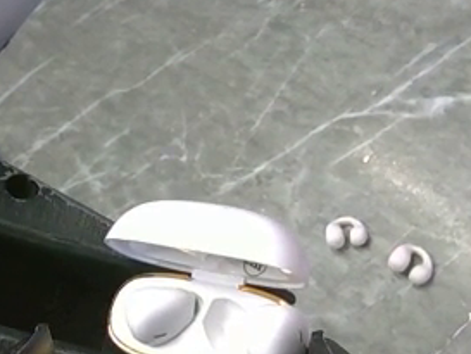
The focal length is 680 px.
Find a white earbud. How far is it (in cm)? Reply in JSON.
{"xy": [413, 261], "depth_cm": 43.2}
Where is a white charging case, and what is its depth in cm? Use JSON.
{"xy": [225, 252], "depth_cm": 15.5}
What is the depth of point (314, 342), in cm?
14.8
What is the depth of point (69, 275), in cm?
21.9
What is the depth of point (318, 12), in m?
0.516
